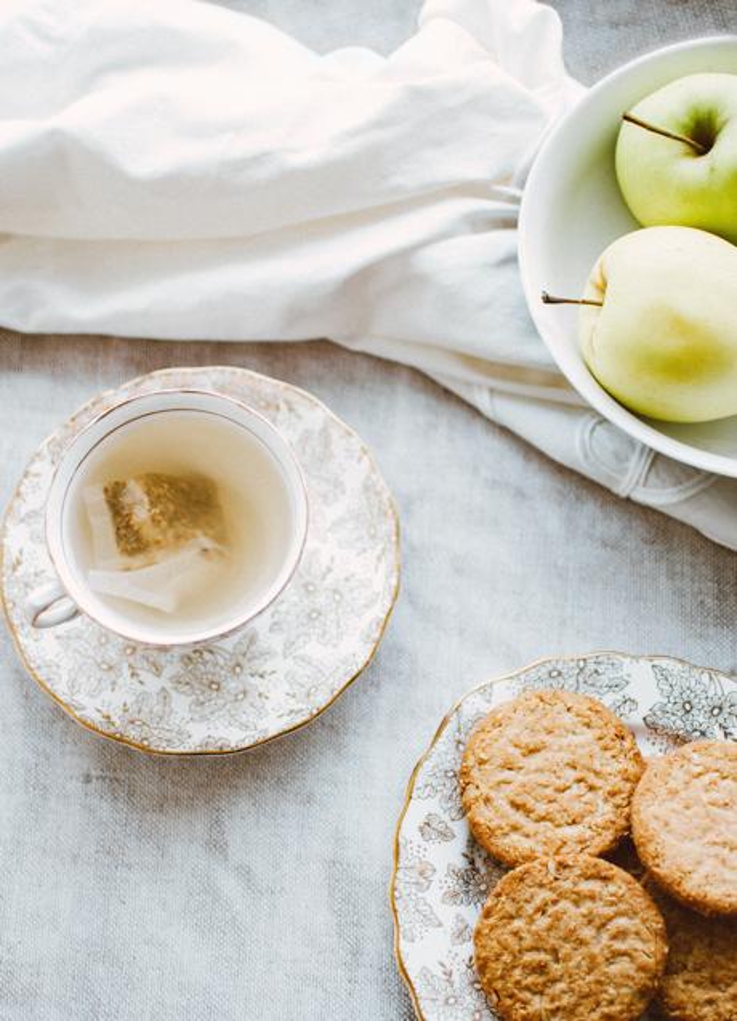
Determine whether the oat cookie at <550, 778> is narrower than 10 cm. Answer: Yes
For the teacup at <188, 451>, is its width over 10 cm? Answer: No
The tea bag — how wide is it in reality? Answer: About 4.9 cm
